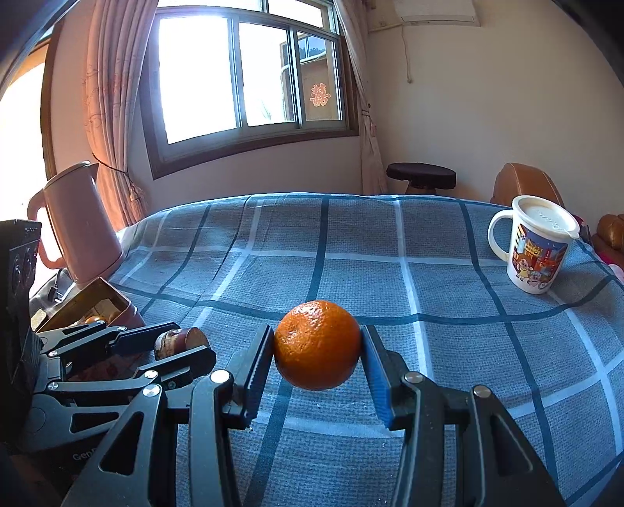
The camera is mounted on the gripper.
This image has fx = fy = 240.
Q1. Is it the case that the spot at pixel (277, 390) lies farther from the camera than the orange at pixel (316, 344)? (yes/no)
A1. yes

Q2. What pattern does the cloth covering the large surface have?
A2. Blue plaid with white lines

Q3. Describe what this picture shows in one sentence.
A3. A black gripper holds an orange above a surface covered with a blue plaid cloth, with a pink pitcher on the left, a printed mug on the right, and a curtained window behind.

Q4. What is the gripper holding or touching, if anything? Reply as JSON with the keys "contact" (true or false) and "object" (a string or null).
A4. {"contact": true, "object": "orange"}

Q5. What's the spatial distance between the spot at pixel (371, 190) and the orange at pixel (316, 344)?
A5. 235.6 centimeters

